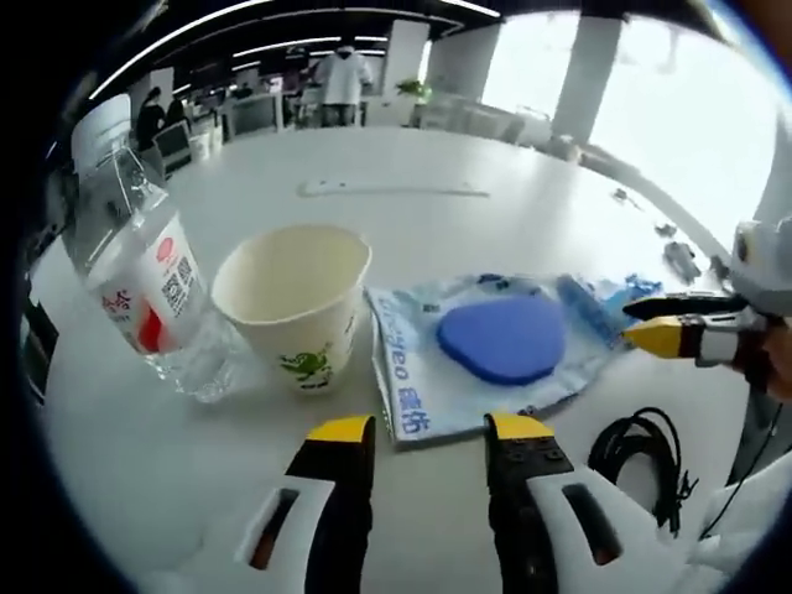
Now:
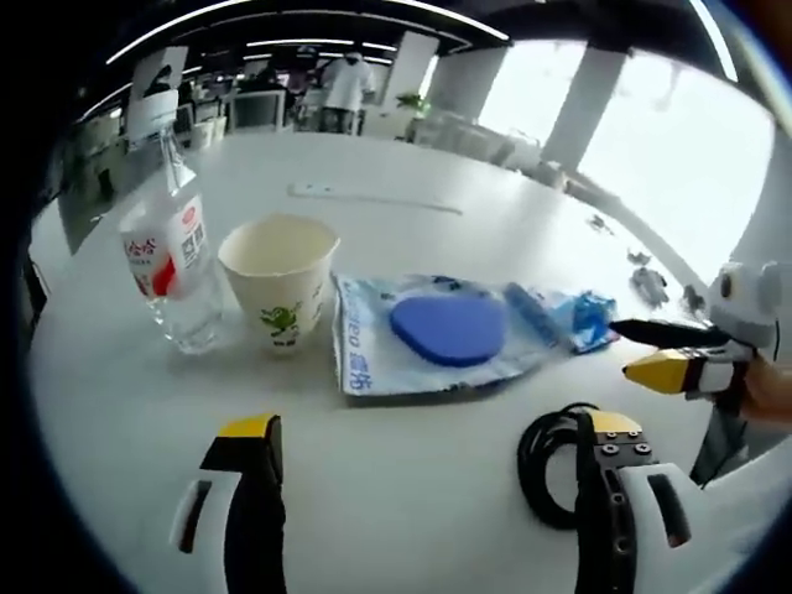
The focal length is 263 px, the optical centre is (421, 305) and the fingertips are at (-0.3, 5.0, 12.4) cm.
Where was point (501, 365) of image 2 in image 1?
[567, 376]
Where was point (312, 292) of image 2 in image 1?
[344, 327]
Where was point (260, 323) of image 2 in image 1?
[282, 369]
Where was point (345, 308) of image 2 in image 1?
[386, 332]
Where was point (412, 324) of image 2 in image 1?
[464, 341]
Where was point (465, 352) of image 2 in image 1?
[528, 366]
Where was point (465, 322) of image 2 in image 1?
[521, 329]
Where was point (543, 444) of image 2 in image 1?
[614, 452]
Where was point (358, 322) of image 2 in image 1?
[402, 347]
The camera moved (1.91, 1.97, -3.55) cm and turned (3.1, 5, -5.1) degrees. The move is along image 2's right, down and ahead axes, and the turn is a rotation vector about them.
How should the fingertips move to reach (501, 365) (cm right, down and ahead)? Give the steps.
Same point in image 1: (567, 376)
Lens distortion: too large to triangulate
Estimated depth ≈ 20.8 cm
Right of the camera ≈ 6.7 cm
Down from the camera ≈ 5.0 cm
Offset = (right, down, depth) − fingertips = (6.7, 5.0, 20.8) − (-0.3, 5.0, 12.4) = (7.0, 0.0, 8.4) cm
Between the fingers? no
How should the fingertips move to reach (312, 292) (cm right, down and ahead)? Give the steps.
Same point in image 1: (344, 327)
Lens distortion: small
Without the rotation = (344, 327) rotated by (-3.1, -5, 5.1) degrees = (316, 334)
Shift in y = 334 − 292 = 42 px
Pixels from centre = 334 − 305 = 29 px
Depth = (focal length × move down − pixels from centre × move ahead) ÷ shift = (263 × 1.97 − 29 × (-3.55)) ÷ 42 = (518.11 − (-102.95)) ÷ 42 = 621.06 ÷ 42 = 14.8 cm
Right of the camera ≈ -6.5 cm
Down from the camera ≈ -0.8 cm
Offset = (right, down, depth) − fingertips = (-6.5, -0.8, 14.8) − (-0.3, 5.0, 12.4) = (-6.2, -5.8, 2.4) cm
Between the fingers? no
